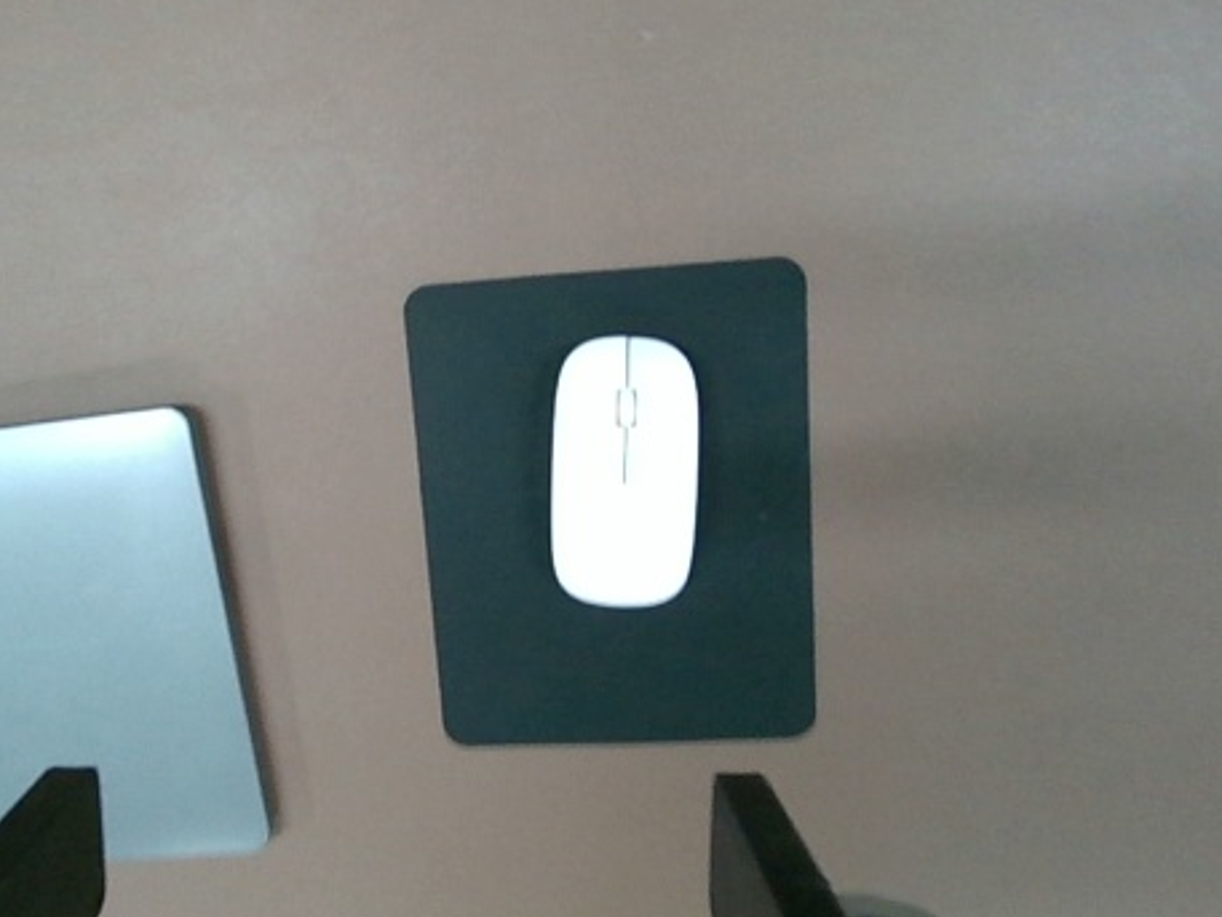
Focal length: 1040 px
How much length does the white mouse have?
About 11.4 cm
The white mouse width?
About 5.8 cm
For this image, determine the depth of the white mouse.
About 41.3 cm
